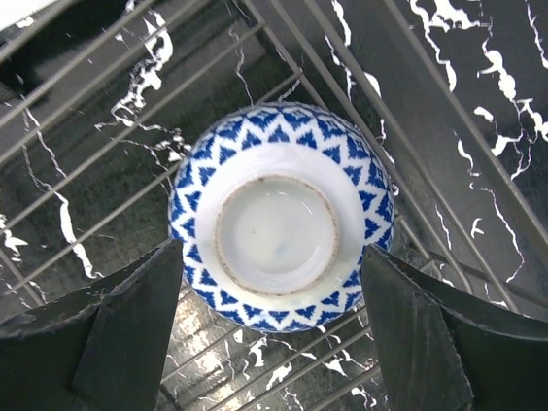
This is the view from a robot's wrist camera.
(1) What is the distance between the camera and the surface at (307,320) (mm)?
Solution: 166 millimeters.
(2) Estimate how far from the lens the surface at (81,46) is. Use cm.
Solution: 21.8 centimeters.
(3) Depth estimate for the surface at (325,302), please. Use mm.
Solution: 163 millimeters.
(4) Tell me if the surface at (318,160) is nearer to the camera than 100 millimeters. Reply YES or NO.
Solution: NO.
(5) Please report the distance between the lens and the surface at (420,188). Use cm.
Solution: 22.0 centimeters.
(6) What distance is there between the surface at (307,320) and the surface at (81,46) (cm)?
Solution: 19.8 centimeters.
